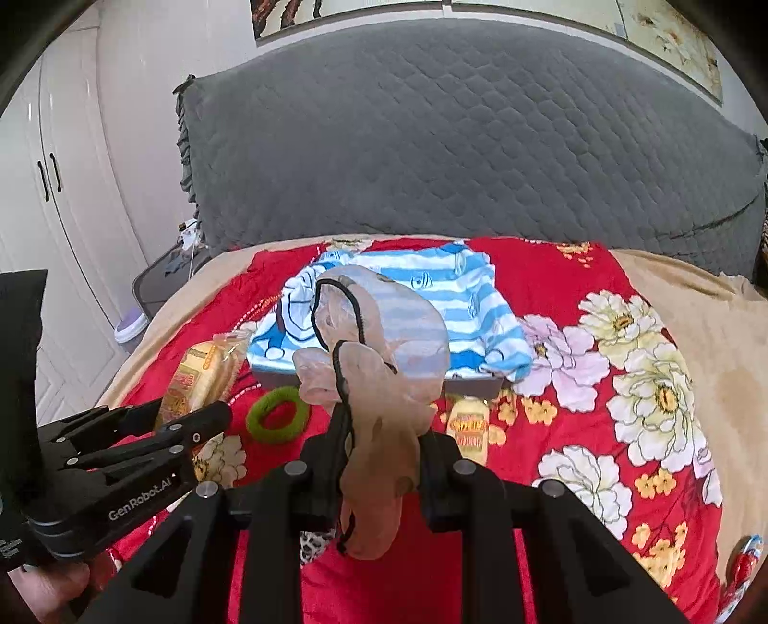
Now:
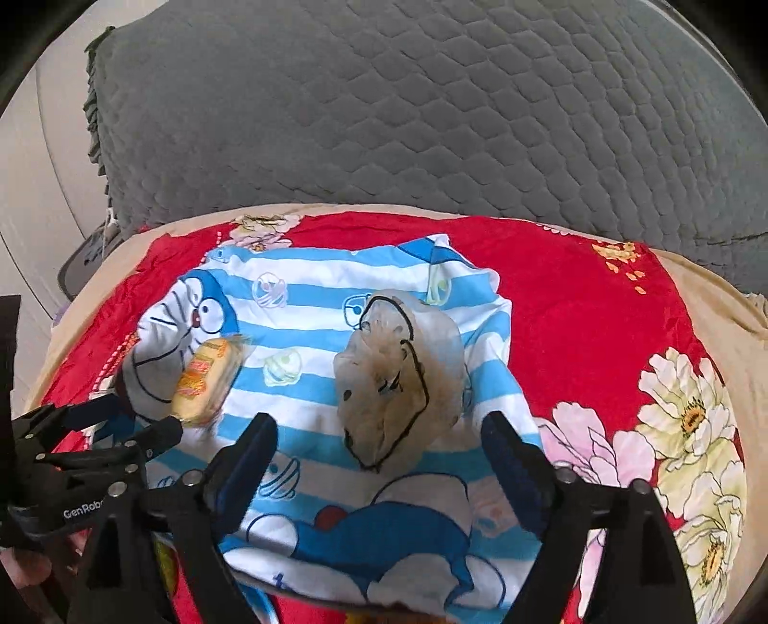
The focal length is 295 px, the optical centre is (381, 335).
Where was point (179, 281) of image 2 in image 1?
[307, 267]
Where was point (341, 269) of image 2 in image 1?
[410, 259]
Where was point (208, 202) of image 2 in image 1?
[296, 231]
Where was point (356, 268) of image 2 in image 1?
[419, 258]
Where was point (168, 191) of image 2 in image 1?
[261, 220]
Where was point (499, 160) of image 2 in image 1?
[496, 200]
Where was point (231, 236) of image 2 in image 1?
[328, 249]
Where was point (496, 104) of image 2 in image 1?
[491, 163]
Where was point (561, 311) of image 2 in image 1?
[530, 278]
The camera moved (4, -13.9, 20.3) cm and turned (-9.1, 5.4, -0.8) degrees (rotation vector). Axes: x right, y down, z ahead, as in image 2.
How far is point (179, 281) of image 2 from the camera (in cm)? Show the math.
In image 1: (307, 267)
Lens distortion: too large to triangulate
Depth by eye ≈ 25.2 cm
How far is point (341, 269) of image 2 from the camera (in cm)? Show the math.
In image 1: (410, 259)
Lens distortion: small
Without the rotation = (410, 259) rotated by (9.1, -5.4, 0.8) degrees = (384, 207)
Disparity in y = 207 - 269 = -62 px
Pixels from centre = 207 - 335 = -128 px
Depth = (focal length · move down - pixels from centre · move ahead) / disparity = (295 · (-13.9) - (-128) · 20.3) / (-62) = (-4100.5 - (-2598.4)) / (-62) = -1502.1 / (-62) = 24.2 cm
